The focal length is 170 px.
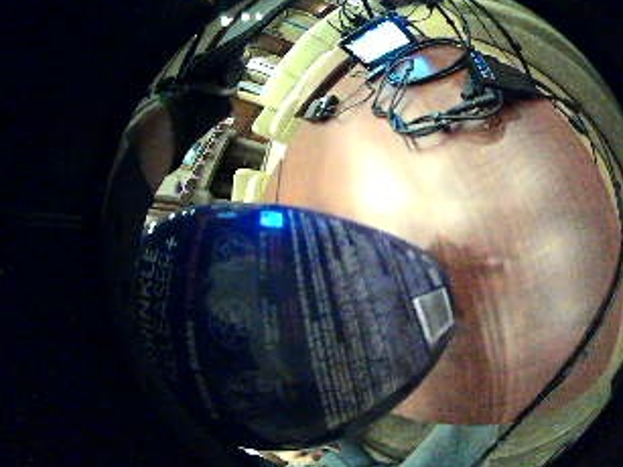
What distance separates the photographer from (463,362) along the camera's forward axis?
0.085m

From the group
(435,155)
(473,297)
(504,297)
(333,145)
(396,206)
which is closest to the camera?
(504,297)

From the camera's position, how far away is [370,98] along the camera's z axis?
0.759ft

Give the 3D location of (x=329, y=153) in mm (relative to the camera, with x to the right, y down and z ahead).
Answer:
(31, -174, 337)

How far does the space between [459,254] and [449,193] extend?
6.0 centimetres

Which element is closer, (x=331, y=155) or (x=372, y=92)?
(x=372, y=92)

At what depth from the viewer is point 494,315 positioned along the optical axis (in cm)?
6.8

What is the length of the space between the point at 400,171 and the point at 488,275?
15.1 centimetres

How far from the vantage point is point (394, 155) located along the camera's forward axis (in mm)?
177

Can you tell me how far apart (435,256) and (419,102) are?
0.676 ft

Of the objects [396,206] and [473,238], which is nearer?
[473,238]

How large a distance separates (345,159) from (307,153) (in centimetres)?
21.7

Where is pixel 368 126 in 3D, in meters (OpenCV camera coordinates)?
(0.081, -0.176, 0.225)

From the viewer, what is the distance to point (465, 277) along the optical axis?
10.0 centimetres

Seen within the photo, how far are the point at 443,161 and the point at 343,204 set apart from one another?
181 mm

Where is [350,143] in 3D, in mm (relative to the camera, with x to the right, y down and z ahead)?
(61, -165, 269)

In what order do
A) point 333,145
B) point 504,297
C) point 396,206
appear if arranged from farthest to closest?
1. point 333,145
2. point 396,206
3. point 504,297

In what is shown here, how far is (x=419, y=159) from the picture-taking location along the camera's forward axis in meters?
0.144

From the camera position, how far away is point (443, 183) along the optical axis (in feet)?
0.391

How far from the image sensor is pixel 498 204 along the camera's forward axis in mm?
69

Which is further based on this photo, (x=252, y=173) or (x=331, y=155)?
(x=252, y=173)

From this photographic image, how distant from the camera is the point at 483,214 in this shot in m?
0.083

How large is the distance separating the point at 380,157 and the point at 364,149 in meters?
0.044
